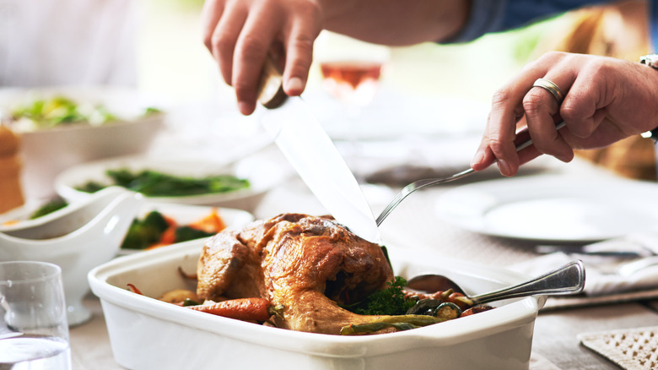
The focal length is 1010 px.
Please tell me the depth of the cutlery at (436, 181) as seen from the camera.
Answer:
78.9 centimeters
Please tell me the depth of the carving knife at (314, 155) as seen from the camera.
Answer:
81.0 centimeters
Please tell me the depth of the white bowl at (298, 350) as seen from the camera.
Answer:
66.5 centimeters
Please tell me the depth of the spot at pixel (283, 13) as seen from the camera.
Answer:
91.9 centimeters
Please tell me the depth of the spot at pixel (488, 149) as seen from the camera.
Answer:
80.1 centimeters
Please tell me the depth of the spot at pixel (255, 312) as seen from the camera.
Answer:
75.3 centimeters
